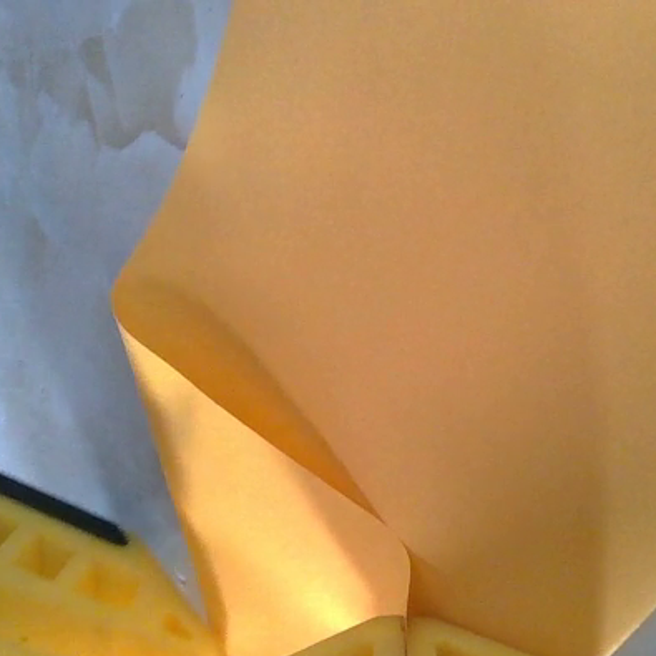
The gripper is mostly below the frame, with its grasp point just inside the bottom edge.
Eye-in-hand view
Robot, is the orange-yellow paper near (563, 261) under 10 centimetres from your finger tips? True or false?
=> true
